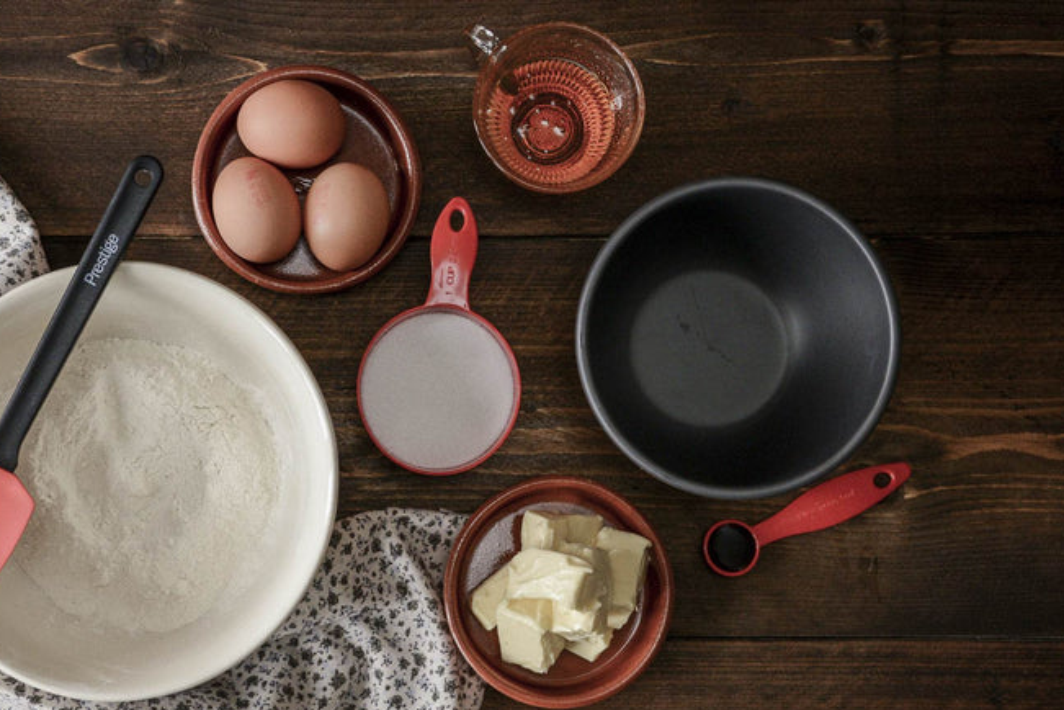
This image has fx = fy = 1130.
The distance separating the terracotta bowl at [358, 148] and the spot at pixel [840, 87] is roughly twenty-nine centimetres.
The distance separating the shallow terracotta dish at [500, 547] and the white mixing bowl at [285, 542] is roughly thirteen centimetres.
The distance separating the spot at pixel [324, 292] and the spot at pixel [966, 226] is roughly thirty-eight centimetres.
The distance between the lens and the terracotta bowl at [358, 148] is sixty-four centimetres.
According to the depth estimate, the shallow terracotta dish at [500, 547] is sixty-five centimetres from the camera.
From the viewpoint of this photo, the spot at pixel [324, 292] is sixty-three centimetres away.
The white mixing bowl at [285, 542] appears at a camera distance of fifty-nine centimetres.
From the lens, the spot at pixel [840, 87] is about sixty-seven centimetres away.
